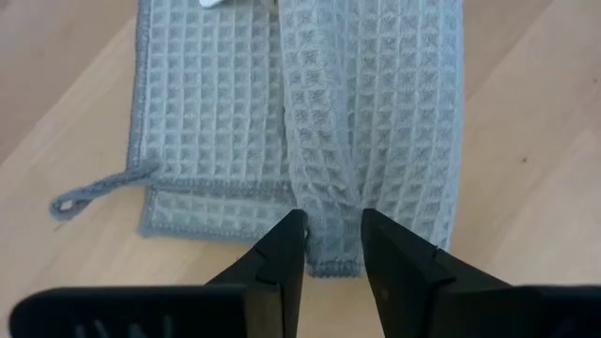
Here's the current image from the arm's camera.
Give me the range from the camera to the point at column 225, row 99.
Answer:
around 129 mm
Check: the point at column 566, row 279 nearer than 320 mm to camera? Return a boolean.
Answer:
true
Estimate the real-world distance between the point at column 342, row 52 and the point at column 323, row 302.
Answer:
around 105 mm
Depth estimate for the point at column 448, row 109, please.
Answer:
around 114 mm
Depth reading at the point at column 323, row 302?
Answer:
around 132 mm
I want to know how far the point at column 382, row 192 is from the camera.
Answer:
around 117 mm
